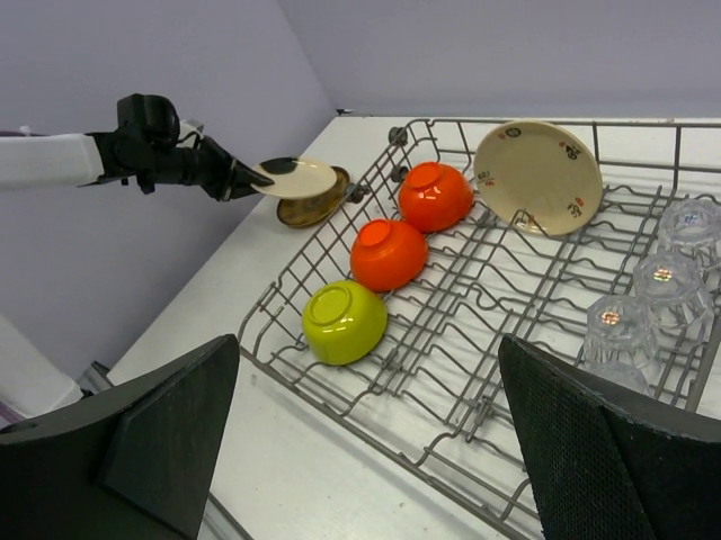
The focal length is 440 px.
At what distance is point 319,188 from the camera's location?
0.765m

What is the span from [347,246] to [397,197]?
116mm

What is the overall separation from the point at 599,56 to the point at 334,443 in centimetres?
62.1

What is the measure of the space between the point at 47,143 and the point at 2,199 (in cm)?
23.9

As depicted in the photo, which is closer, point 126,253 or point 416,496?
point 416,496

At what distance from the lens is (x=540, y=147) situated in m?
0.489

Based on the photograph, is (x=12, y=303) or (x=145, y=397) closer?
(x=145, y=397)

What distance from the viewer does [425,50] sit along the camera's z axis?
2.524ft

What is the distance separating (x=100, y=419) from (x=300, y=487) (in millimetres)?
452

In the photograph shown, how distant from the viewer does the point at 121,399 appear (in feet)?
0.290

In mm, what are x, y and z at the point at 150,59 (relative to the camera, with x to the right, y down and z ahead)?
(-369, -368, 738)

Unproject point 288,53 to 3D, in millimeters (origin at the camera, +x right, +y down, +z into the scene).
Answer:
(-169, -470, 923)

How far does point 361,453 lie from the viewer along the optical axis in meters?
0.472

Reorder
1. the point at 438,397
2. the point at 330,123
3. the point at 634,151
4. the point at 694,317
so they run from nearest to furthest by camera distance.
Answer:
the point at 694,317 → the point at 438,397 → the point at 634,151 → the point at 330,123

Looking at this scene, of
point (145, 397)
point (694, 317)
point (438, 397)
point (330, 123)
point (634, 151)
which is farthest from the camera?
point (330, 123)

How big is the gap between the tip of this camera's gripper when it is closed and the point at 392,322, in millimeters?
416

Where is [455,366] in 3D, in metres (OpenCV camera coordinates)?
(0.095, 0.098, 0.488)

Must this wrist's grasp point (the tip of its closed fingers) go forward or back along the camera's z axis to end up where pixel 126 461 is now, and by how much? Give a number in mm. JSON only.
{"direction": "back", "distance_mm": 67}

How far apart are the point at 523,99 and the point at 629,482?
76.8 centimetres

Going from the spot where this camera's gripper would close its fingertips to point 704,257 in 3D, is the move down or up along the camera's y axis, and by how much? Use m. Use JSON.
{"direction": "up", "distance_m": 0.035}

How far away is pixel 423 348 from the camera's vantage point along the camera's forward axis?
0.515 m

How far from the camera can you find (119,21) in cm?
69.6

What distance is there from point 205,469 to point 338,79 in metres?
0.973

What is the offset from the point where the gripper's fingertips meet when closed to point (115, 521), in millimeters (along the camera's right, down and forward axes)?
(-44, 26, -71)

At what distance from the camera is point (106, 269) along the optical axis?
0.769 metres

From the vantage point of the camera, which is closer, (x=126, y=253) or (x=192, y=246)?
(x=126, y=253)

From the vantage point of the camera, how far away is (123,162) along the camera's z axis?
0.560m
